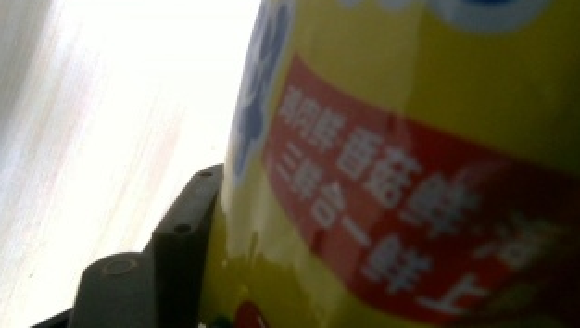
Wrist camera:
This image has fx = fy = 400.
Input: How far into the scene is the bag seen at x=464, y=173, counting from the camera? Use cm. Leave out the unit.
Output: 4.5
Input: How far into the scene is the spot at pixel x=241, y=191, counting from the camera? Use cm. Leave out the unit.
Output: 7.2
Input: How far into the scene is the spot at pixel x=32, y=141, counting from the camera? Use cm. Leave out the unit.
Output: 17.3
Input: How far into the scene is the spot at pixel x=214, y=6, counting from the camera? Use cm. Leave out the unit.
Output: 21.5
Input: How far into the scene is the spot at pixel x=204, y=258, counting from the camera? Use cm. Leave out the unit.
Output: 8.8
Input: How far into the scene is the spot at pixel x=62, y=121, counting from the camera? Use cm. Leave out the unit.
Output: 17.9
